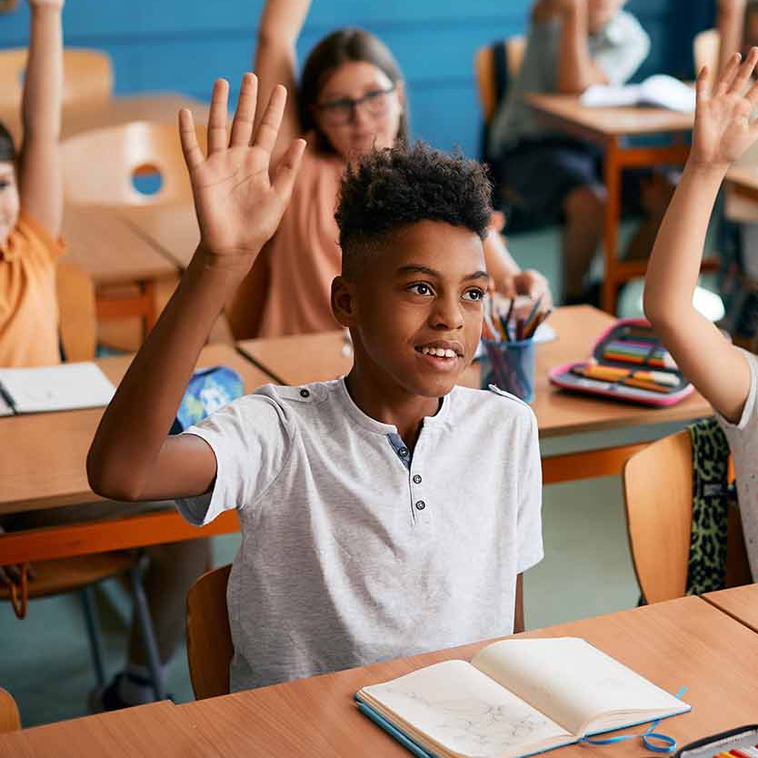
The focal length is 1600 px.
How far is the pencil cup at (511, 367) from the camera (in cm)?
251.4
